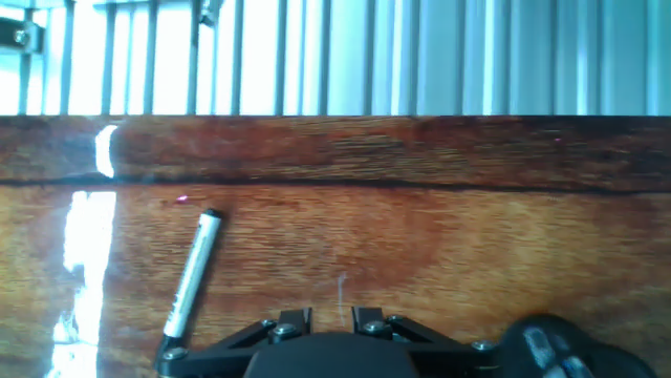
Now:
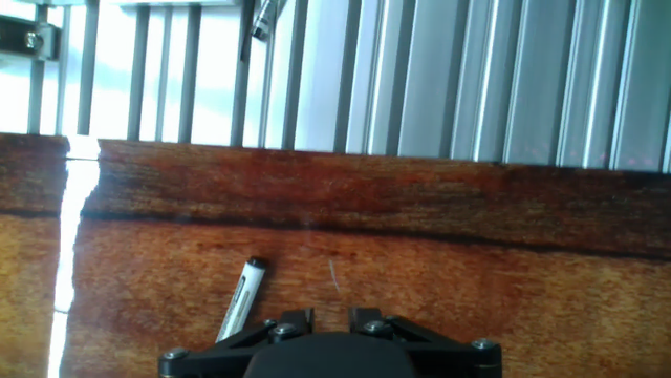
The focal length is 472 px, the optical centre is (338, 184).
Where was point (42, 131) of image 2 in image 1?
[29, 112]
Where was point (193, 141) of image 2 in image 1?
[154, 112]
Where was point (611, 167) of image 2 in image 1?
[511, 113]
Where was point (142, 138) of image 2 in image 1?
[112, 112]
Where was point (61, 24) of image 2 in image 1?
[44, 24]
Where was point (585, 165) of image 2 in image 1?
[487, 113]
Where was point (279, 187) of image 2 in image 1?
[229, 148]
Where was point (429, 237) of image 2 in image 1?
[359, 184]
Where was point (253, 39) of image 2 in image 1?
[201, 25]
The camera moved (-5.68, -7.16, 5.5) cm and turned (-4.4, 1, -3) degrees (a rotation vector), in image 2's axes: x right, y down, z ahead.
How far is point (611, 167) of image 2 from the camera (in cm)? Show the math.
In image 1: (511, 113)
Lens distortion: small
With the camera's turn undone = (511, 113) rotated by (4.4, -1, 3) degrees = (508, 85)
Parallax in x = 508 − 611 = -103 px
Pixels from centre = 508 − 338 = 170 px
Depth = (focal length × move right − pixels from centre × move ahead) ÷ parallax = (472 × (-5.68) − 170 × 5.5) ÷ (-103) = (-2680.96 − 935) ÷ (-103) = -3615.96 ÷ (-103) = 35.1 cm
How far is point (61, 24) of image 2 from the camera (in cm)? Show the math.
In image 1: (44, 24)
Lens distortion: small
With the camera's turn undone = (44, 24) rotated by (4.4, -1, 3) degrees = (33, -36)
Parallax in y = -36 − 24 = -60 px
Pixels from centre = -36 − 184 = -220 px
Depth = (focal length × move down − pixels from centre × move ahead) ÷ parallax = (472 × (-7.16) − (-220) × 5.5) ÷ (-60) = (-3379.52 − (-1210)) ÷ (-60) = -2169.52 ÷ (-60) = 36.2 cm
